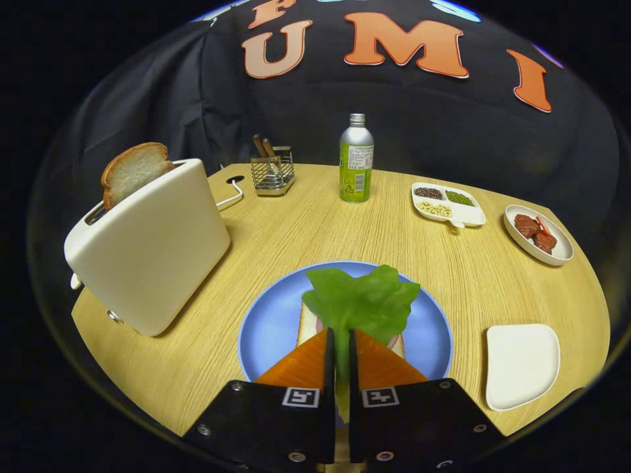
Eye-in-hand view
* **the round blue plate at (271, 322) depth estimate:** 0.201 metres
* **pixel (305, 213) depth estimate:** 0.414 metres
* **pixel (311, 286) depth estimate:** 0.237 metres
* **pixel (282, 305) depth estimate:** 0.218 metres
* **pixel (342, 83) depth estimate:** 0.512 metres
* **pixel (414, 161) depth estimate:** 0.596 metres
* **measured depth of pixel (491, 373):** 0.116 metres
